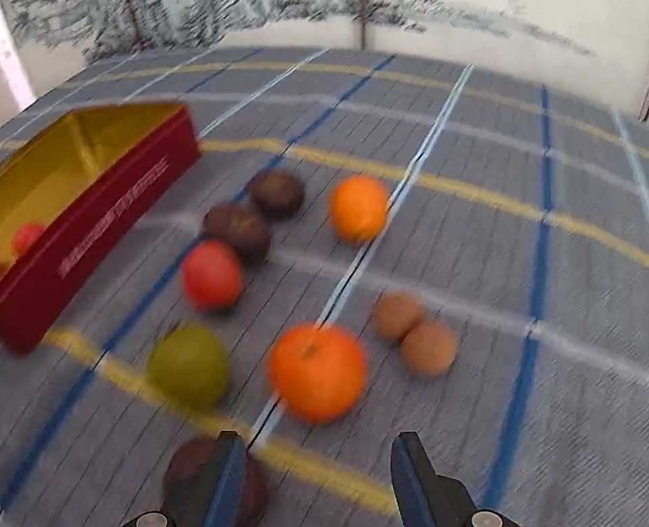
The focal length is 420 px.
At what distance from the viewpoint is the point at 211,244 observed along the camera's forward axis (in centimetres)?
21.8

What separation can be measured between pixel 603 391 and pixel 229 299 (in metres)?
0.203

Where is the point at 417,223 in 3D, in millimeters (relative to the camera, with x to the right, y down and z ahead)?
(60, -27, 266)

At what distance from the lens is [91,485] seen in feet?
0.501

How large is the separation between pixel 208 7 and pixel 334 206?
2.302 feet

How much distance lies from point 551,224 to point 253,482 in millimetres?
253

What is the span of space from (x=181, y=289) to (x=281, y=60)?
1.405ft

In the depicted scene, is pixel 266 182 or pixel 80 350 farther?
pixel 266 182

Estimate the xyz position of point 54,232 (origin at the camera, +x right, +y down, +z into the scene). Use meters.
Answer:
(-0.165, -0.026, 0.219)

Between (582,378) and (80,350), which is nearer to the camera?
(582,378)

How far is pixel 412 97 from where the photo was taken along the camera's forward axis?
0.419m

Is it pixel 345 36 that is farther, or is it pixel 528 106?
pixel 345 36

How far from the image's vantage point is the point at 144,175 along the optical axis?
28.7 cm

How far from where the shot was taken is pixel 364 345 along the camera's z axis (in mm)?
202

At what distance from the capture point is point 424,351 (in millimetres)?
178

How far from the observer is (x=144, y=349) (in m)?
0.207

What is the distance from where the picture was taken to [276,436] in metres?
0.170

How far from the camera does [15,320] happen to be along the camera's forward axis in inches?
7.74

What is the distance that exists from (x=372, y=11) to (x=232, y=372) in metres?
0.668

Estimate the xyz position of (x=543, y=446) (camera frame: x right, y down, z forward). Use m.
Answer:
(0.101, 0.079, 0.157)

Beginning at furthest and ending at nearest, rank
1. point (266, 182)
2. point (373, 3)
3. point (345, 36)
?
point (345, 36) > point (373, 3) > point (266, 182)

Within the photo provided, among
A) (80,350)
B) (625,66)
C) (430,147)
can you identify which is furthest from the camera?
(625,66)

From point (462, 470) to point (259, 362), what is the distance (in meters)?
0.109
